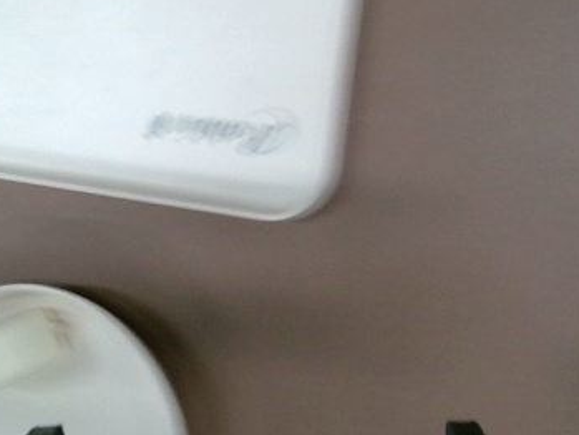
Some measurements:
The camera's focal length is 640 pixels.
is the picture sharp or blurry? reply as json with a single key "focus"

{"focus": "blurry"}

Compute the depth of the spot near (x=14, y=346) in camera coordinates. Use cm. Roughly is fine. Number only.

39

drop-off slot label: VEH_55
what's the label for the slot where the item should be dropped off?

the drop-off slot label is VEH_55.

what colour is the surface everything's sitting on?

a dull brown

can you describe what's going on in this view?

a white rounded-corner object with faded grey upside-down lettering fills the upper left, and part of a round white dish holding a pale chunk sits at the lower left. both are on a plain brown surface that's empty on the right. two small dark tips, probably the gripper's, poke in at the bottom edge.

